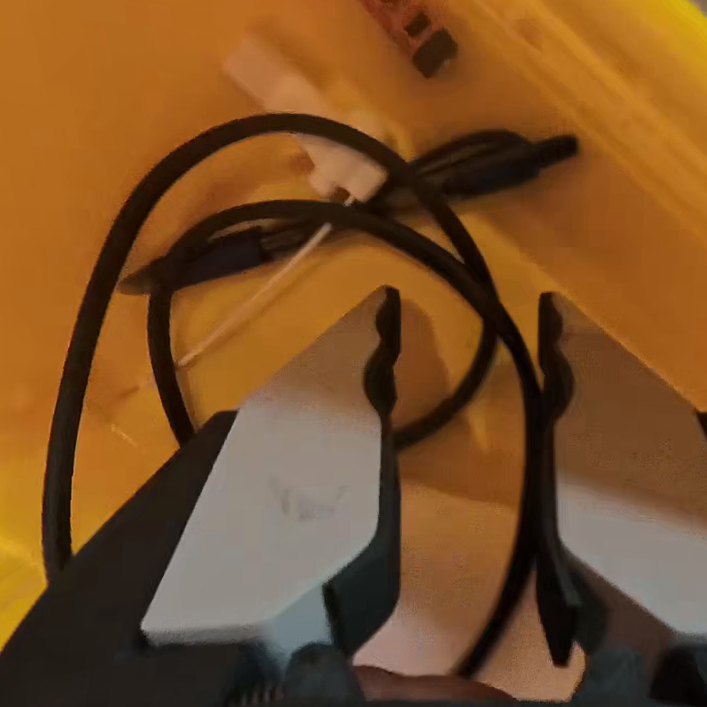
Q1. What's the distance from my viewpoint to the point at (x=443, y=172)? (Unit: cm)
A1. 14.3 centimetres

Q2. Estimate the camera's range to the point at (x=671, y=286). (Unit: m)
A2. 0.137 metres

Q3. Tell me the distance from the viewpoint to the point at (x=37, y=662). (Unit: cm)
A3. 6.8 centimetres

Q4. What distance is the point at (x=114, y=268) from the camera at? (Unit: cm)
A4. 17.2 centimetres

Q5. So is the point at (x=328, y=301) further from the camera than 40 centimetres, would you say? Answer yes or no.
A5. No

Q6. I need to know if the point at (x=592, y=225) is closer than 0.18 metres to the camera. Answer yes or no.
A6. Yes

